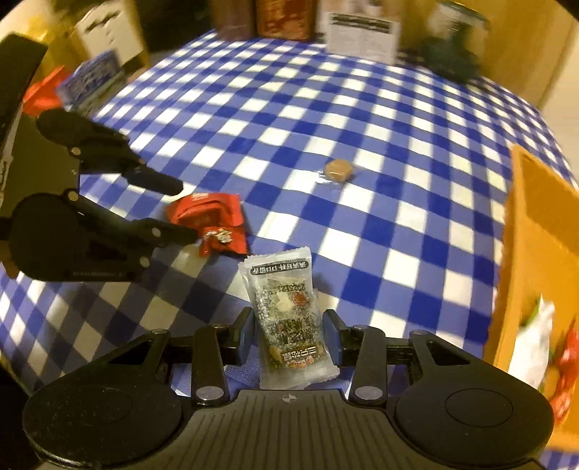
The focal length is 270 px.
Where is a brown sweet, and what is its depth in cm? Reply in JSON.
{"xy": [338, 170], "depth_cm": 23.5}
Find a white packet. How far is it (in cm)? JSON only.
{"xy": [296, 359], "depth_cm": 12.6}
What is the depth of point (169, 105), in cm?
32.9
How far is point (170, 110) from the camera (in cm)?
32.1
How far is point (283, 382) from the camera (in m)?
0.12
